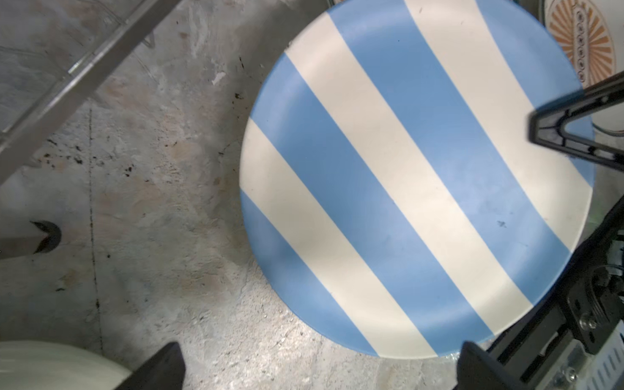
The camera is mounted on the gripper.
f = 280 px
| range to the spot at (49,303) | 0.159 metres |
| lens-to-spot at (394,249) distance | 0.170 metres |
| distance between the spot at (485,233) and the spot at (49,303) | 0.253 metres |
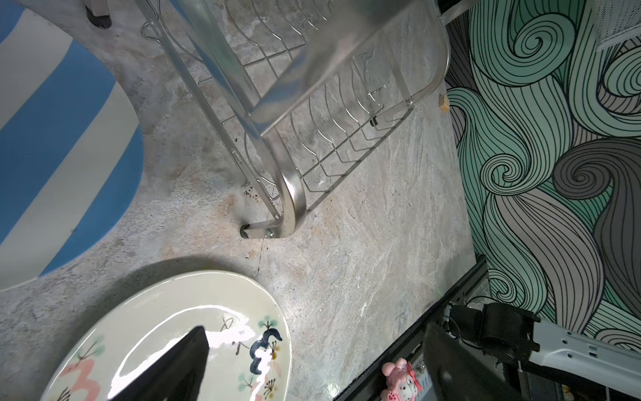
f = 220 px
| range to the spot at (493,312) | 0.438 metres |
| lens-to-spot at (442,203) distance | 0.571 metres |
| distance between the spot at (442,203) and the spot at (454,275) | 0.176 metres |
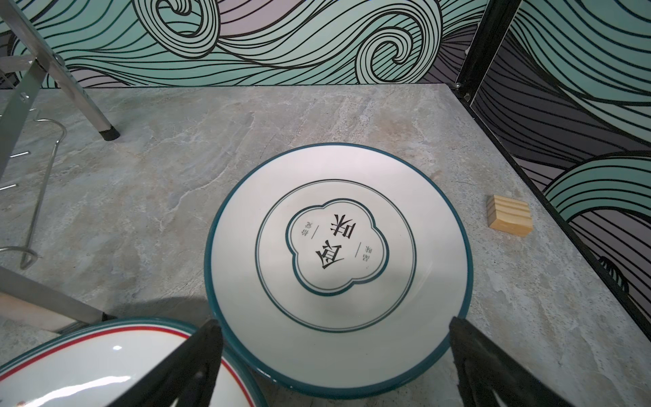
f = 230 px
| range to the spot at (194,361) | 0.076 metres |
| lens-to-spot at (67,122) distance | 0.292 metres |
| distance between the spot at (598,40) and the spot at (67,122) | 0.626 metres |
